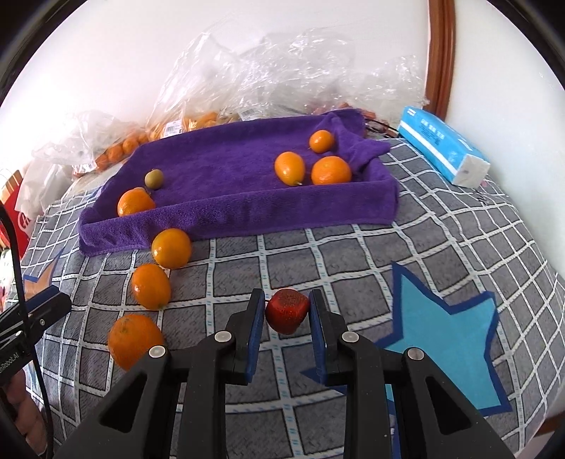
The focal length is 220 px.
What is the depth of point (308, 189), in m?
0.171
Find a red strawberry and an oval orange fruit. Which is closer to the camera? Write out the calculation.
Red strawberry: at (287, 308), depth ≈ 10.8 cm
Oval orange fruit: at (330, 169), depth ≈ 19.8 cm
Depths: 10.8 < 19.8
Closer to the camera: red strawberry
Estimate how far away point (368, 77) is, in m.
0.362
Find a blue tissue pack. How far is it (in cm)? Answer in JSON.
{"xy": [444, 147], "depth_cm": 22.6}
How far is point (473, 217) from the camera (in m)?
0.184
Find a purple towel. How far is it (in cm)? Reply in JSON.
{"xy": [222, 188], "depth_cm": 23.1}
